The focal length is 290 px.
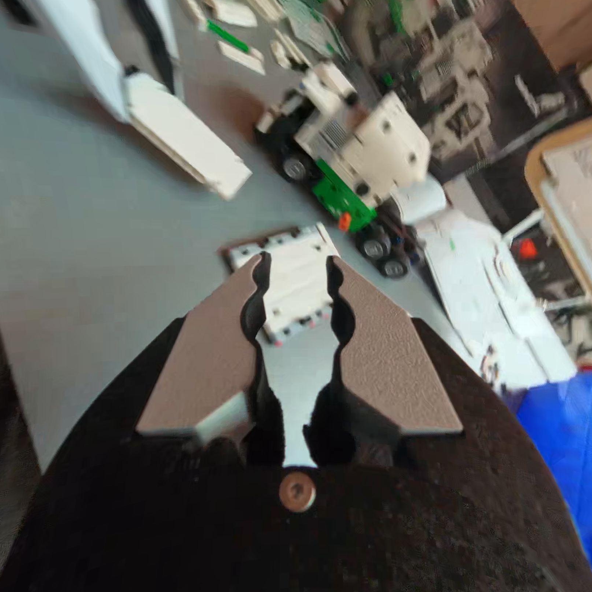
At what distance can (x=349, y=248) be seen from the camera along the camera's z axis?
0.975ft

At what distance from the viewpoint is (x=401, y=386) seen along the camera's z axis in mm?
72

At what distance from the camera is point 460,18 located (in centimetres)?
39.2

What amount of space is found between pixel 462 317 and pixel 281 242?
285mm

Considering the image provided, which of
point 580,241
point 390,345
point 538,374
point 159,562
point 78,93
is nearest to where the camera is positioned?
point 159,562

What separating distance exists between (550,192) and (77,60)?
53.3 cm

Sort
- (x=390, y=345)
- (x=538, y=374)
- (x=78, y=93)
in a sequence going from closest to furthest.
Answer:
(x=390, y=345) → (x=78, y=93) → (x=538, y=374)

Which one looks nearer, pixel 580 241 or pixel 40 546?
pixel 40 546

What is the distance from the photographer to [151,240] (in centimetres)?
18.2

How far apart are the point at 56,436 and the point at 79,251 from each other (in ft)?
0.291

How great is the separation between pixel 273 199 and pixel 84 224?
0.470 ft

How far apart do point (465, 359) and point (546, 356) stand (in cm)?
30.2

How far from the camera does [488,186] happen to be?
1269 millimetres

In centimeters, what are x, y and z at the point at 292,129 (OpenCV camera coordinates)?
(-0.3, -13.8, 23.9)

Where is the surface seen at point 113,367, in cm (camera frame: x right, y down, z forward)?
(-9.0, 3.5, 14.9)

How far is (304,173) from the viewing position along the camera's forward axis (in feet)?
0.866

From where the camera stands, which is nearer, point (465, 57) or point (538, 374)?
point (465, 57)

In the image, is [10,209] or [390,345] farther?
[10,209]

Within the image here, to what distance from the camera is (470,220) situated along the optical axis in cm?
54.5

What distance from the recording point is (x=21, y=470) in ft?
0.726

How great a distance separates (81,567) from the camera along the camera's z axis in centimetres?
4.3

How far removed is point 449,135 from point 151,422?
1.778ft

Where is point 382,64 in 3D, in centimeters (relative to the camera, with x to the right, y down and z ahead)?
(14.5, -38.5, 47.6)
